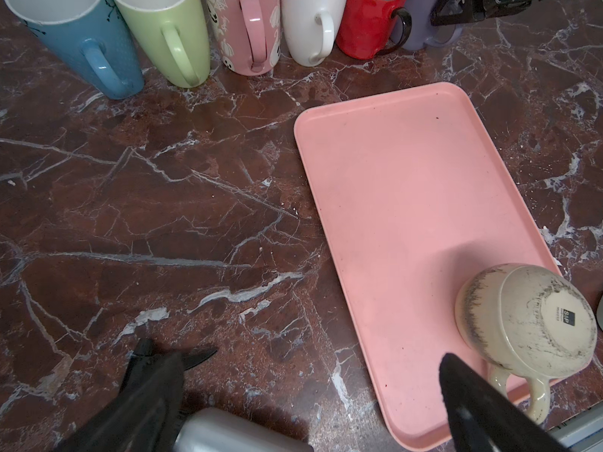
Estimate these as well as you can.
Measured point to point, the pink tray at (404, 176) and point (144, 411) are 34 centimeters apart.
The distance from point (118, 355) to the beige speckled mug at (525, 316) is 38 centimeters.
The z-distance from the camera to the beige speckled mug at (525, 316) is 21 centimeters.
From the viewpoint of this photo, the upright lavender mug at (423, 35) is 37 centimeters away.
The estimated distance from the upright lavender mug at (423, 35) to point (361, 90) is 12 centimeters.
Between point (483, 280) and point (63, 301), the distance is 43 centimeters.
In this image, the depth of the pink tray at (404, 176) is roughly 33 centimeters.
